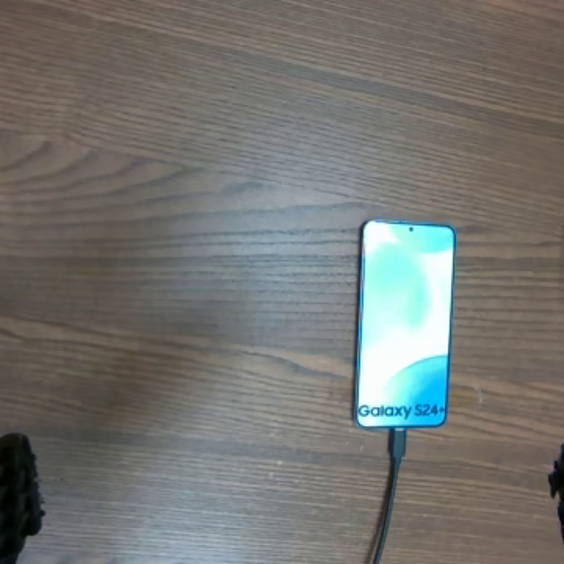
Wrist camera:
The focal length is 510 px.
(1) What left-right shift would put the TCP in line with the phone at x=409, y=249?
Solution: Roughly 96 millimetres right.
(2) If we only count the gripper's forward direction, how far is the phone at x=409, y=249 from the fingertips?
Solution: Close to 287 millimetres.
